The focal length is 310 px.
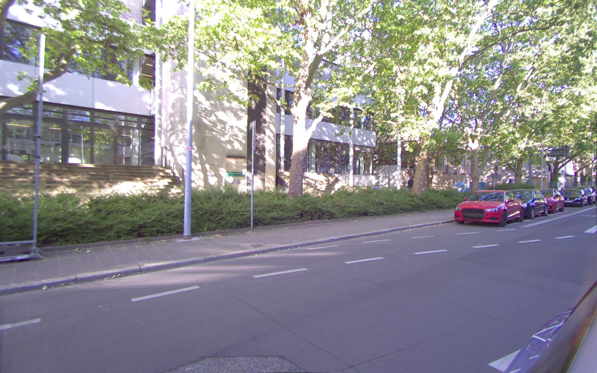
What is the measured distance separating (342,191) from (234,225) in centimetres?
670

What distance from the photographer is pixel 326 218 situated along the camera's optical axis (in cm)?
1165

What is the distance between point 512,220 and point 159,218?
14389 millimetres

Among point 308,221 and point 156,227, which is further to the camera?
point 308,221

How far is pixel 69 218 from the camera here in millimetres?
6798

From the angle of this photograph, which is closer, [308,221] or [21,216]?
[21,216]

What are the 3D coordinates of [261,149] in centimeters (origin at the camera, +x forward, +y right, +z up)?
(1920, -209, 199)

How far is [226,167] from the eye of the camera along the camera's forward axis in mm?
17723

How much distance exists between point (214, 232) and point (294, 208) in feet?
10.2

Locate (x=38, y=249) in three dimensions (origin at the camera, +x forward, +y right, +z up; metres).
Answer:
(6.09, -5.05, -1.27)

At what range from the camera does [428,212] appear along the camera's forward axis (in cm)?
1600

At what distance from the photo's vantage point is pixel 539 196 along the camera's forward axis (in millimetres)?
15517

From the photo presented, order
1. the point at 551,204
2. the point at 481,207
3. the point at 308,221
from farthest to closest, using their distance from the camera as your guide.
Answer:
the point at 551,204 → the point at 481,207 → the point at 308,221

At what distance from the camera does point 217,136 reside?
17326mm

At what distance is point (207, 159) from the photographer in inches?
668

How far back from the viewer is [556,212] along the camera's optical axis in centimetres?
1798

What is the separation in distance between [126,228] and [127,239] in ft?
0.86

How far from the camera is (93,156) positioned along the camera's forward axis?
17883mm

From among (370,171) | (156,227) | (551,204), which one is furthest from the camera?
(370,171)

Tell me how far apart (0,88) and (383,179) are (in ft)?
132

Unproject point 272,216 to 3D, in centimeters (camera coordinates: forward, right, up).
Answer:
(1002, -72, -105)

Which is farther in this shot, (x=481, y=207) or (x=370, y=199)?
(x=370, y=199)

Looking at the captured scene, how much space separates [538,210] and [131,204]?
18140 millimetres
